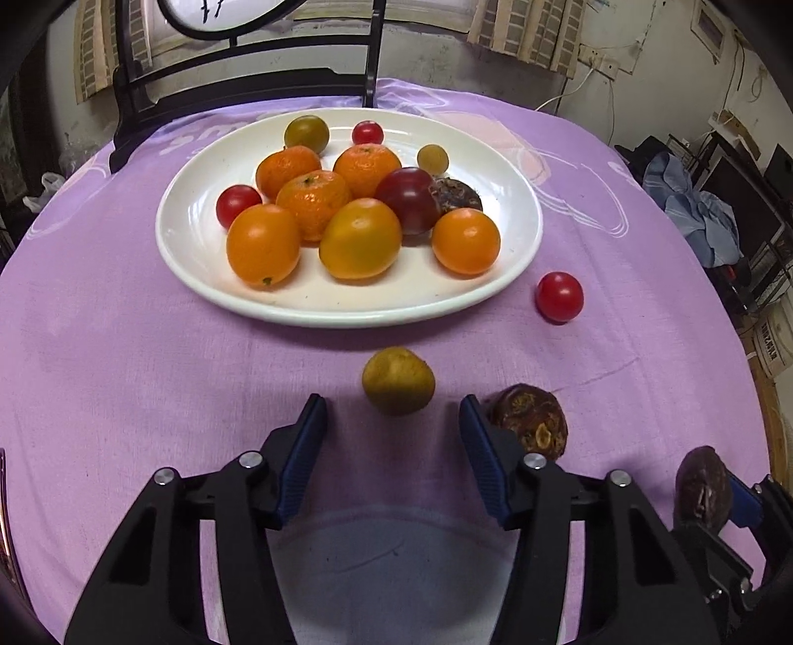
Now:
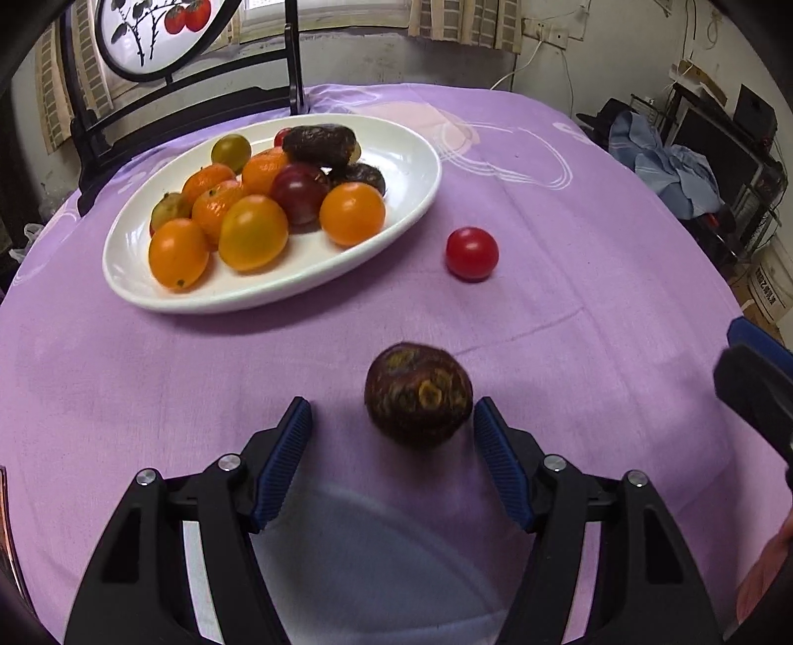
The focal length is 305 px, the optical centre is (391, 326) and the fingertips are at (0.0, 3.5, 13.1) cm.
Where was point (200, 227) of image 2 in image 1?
[295, 219]
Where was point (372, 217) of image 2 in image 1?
[490, 250]
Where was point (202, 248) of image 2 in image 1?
[296, 244]
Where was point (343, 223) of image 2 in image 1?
[463, 251]
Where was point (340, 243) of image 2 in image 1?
[450, 269]
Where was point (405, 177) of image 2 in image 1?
[506, 211]
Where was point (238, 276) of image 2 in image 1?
[335, 282]
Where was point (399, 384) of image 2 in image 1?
[521, 424]
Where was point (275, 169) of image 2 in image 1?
[377, 170]
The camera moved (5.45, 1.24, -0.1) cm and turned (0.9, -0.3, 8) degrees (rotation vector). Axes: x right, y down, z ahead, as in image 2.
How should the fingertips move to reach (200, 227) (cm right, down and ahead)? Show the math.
Match in image 1: (295, 219)
Lens distortion: too large to triangulate
Depth by eye ~ 13.9 cm
Right of the camera ~ -10.6 cm
Down from the camera ~ -5.5 cm
From the fingertips = (right, down, depth) - fingertips = (-10.6, -5.5, 13.9) - (0.0, 3.5, 13.1) = (-10.6, -9.0, 0.8) cm
Between the fingers? no
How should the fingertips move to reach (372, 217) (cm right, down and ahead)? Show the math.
Match in image 1: (490, 250)
Lens distortion: small
Without the rotation = (490, 250) rotated by (-0.9, 0.3, -8) degrees = (480, 242)
Parallax in x = 480 - 372 = 108 px
Pixels from centre = 480 - 391 = 89 px
Depth = (focal length * move right - pixels from centre * move ahead) / parallax = (305 * 5.45 - 89 * (-0.1)) / 108 = (1662.25 - (-8.9)) / 108 = 1671.15 / 108 = 15.5 cm
Right of the camera ~ -1.0 cm
Down from the camera ~ -5.8 cm
From the fingertips = (right, down, depth) - fingertips = (-1.0, -5.8, 15.5) - (0.0, 3.5, 13.1) = (-1.0, -9.3, 2.4) cm
Between the fingers? no
